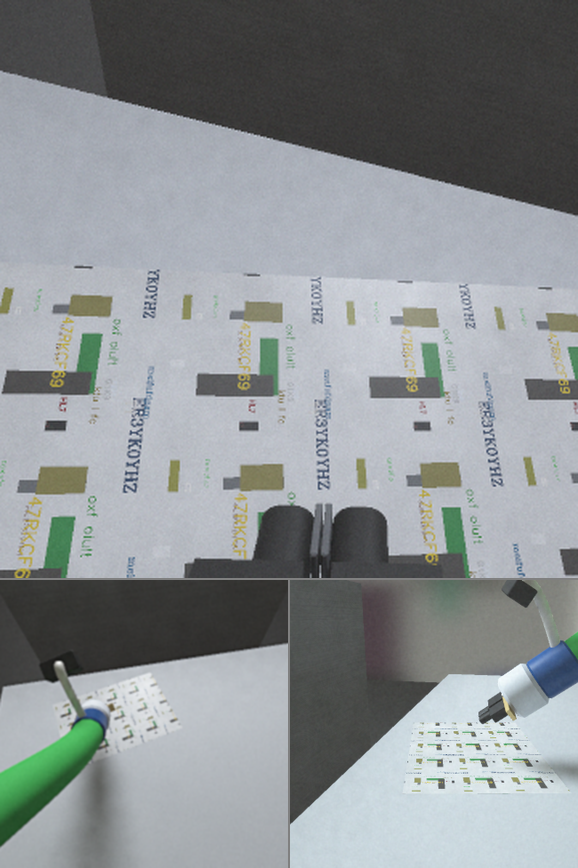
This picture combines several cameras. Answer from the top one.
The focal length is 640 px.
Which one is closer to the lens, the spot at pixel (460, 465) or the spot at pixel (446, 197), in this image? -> spot at pixel (460, 465)
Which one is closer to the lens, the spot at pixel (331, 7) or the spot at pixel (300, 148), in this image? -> spot at pixel (300, 148)
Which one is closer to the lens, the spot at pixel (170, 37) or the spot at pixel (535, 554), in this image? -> spot at pixel (535, 554)
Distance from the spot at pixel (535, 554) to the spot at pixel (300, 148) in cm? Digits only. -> 20.0
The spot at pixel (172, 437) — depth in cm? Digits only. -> 23.0
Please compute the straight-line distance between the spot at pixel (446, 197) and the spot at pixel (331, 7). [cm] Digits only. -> 39.9
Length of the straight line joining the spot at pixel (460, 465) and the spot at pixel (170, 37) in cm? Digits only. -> 60.5
